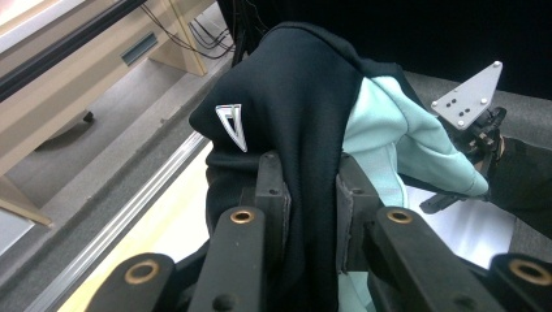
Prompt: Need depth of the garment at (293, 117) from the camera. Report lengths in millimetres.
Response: approximately 95 mm

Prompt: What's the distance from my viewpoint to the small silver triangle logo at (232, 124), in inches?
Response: approximately 4.9 in

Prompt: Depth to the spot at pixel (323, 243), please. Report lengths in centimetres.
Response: approximately 9.1 cm

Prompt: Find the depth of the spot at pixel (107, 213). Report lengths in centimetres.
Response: approximately 131.8 cm

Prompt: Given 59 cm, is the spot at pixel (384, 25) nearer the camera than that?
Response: no

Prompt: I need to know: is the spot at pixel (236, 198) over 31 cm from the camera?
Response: no

